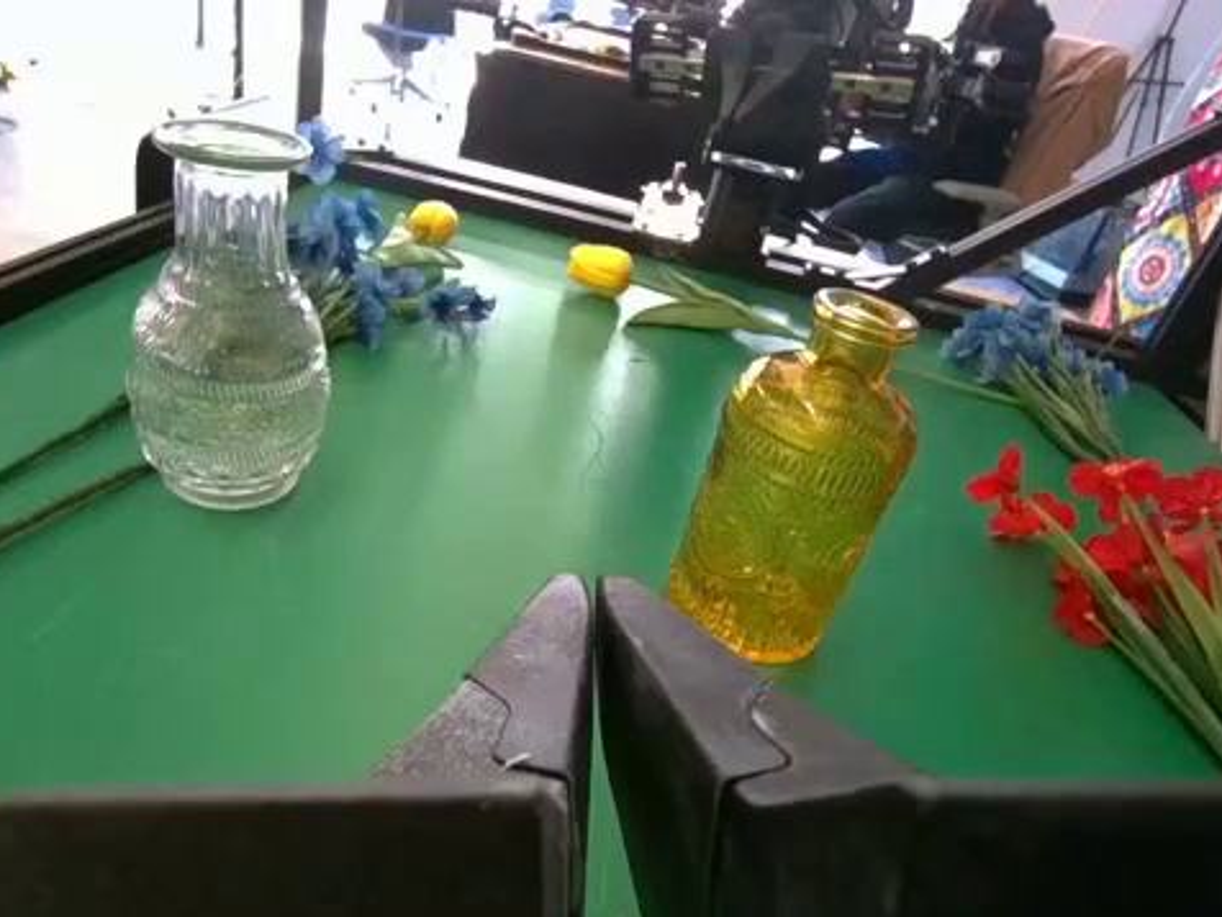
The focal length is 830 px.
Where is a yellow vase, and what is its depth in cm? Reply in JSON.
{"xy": [789, 489], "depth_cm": 27.2}
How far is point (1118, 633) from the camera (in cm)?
35.1
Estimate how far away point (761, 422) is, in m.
0.275
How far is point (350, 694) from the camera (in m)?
0.254
